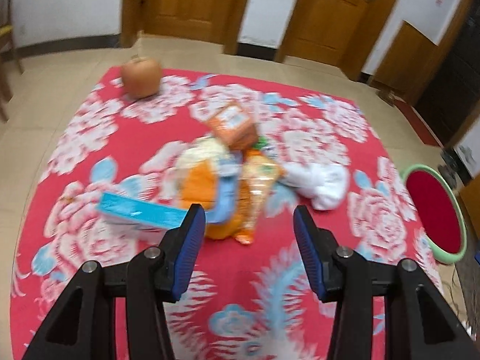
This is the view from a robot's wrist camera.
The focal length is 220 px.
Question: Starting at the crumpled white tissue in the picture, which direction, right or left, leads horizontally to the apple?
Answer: Left

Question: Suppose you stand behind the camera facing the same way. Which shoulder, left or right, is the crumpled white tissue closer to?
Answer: Right

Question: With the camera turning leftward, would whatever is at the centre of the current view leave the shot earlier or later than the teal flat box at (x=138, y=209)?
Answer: Earlier

